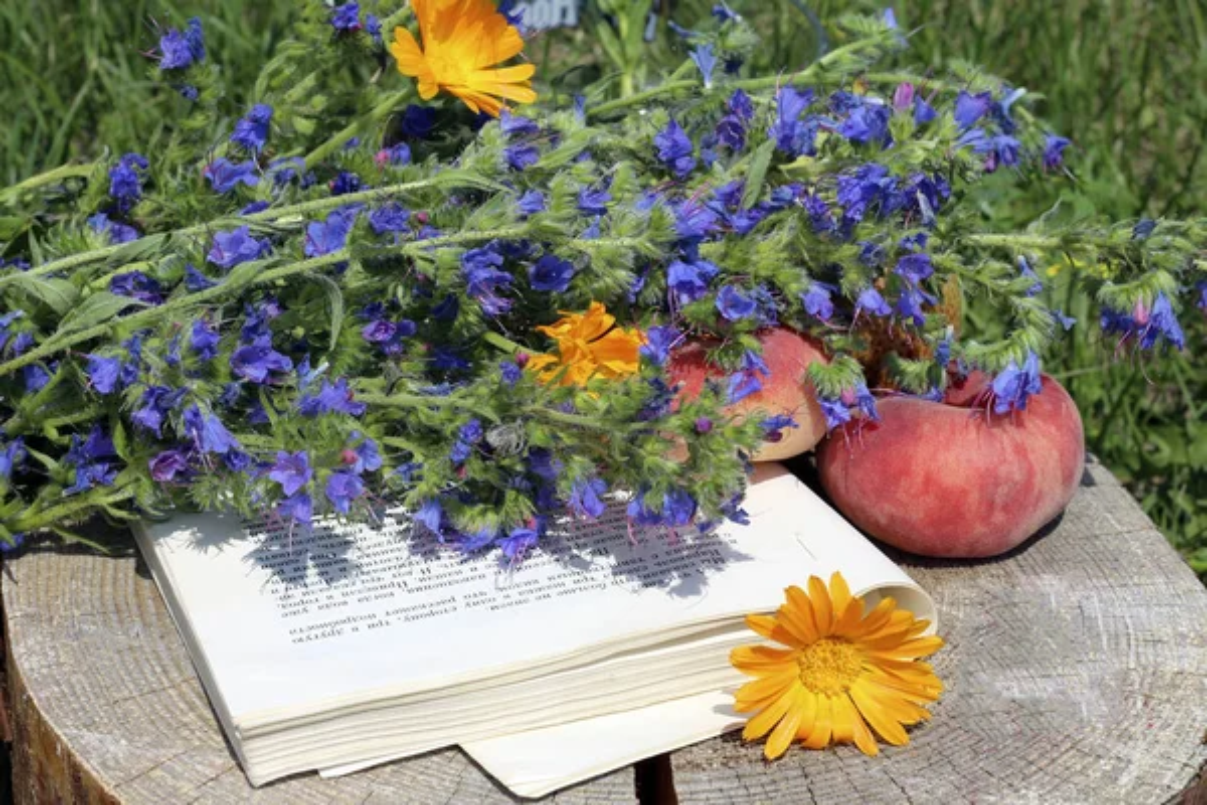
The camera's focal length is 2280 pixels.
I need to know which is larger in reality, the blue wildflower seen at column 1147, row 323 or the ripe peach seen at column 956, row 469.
The ripe peach.

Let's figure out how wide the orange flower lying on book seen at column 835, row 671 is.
52 millimetres.

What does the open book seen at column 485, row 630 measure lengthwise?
184 millimetres.

